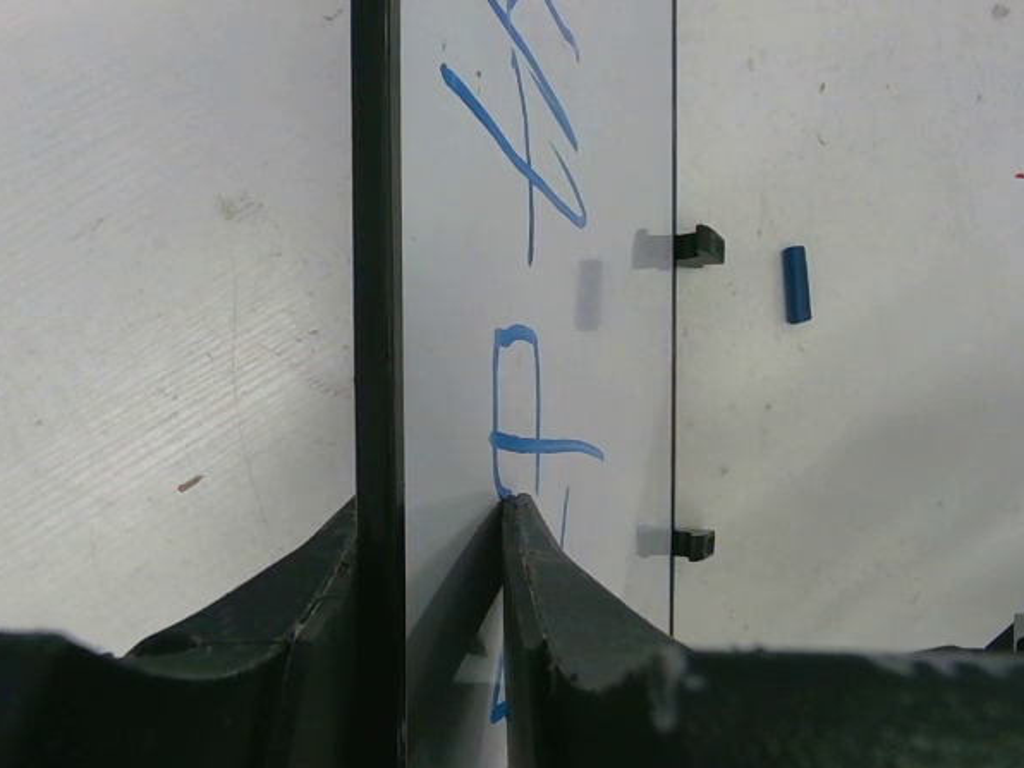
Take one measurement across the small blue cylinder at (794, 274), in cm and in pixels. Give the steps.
Real size ≈ 4.1 cm
Edge pixels: (792, 246), (799, 321)
Apparent size = √((799 - 792)² + (321 - 246)²) = 75 px
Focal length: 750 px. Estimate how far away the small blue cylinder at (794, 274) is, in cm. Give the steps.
Distance = focal length · real size / apparent size = 750 · 4.1 / 75 = 41.0 cm
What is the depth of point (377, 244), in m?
0.102
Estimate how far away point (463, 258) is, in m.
0.126
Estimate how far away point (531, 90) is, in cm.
15.9
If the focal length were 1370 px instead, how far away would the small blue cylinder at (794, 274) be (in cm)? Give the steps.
Distance = focal length · real size / apparent size = 1370 · 4.1 / 75 = 74.9 cm
